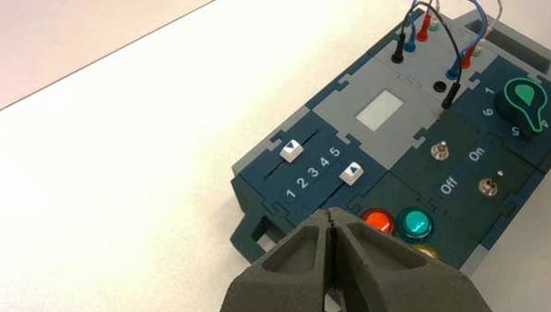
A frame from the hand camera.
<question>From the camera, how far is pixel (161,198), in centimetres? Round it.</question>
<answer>about 45 cm</answer>
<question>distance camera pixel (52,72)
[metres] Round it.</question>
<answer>about 0.53 m</answer>
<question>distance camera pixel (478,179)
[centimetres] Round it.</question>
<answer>about 37 cm</answer>
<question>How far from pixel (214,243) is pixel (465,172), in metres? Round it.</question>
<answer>about 0.26 m</answer>
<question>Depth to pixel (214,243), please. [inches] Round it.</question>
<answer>about 17 in</answer>
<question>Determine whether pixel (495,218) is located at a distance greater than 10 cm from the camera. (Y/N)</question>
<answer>Y</answer>
